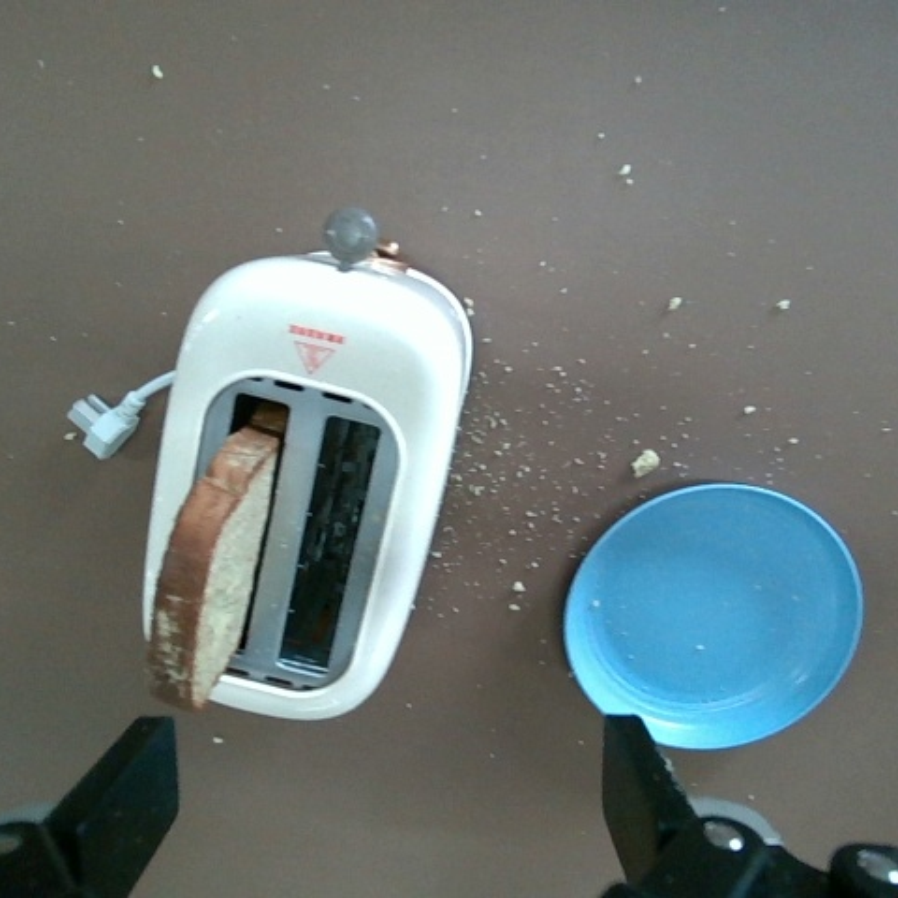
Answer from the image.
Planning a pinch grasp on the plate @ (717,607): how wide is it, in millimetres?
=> It's about 196 mm across.
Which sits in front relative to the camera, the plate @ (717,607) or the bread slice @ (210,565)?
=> The bread slice.
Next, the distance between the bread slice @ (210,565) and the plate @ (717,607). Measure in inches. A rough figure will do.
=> They're about 15 in apart.
